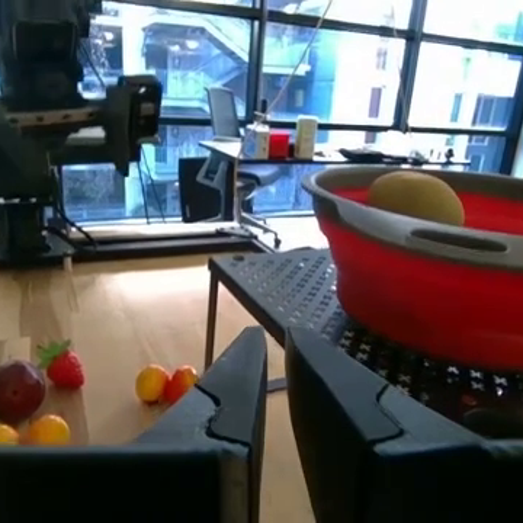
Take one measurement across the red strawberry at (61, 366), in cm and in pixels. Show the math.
Actual span ≈ 4.7 cm
Opposite edges: (52, 341), (69, 388)
Span in pixels = sqrt((69 - 52)^2 + (388 - 341)^2) = 50 px
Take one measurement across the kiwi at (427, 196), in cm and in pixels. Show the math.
Actual span ≈ 5.7 cm
Opposite edges: (371, 185), (462, 204)
Span in pixels = sqrt((462 - 371)^2 + (204 - 185)^2) = 93 px
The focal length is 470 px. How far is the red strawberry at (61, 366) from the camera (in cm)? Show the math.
Depth = focal length * actual span / span in pixels = 470 * 4.7 / 50 = 44.2 cm
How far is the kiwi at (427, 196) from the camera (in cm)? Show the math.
Depth = focal length * actual span / span in pixels = 470 * 5.7 / 93 = 28.8 cm
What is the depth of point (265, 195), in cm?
358.5
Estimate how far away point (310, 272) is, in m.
0.36
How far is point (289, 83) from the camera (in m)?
3.59
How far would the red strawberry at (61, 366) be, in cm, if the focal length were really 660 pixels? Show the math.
Depth = focal length * actual span / span in pixels = 660 * 4.7 / 50 = 62.0 cm
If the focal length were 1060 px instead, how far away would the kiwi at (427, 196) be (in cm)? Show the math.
Depth = focal length * actual span / span in pixels = 1060 * 5.7 / 93 = 65.0 cm
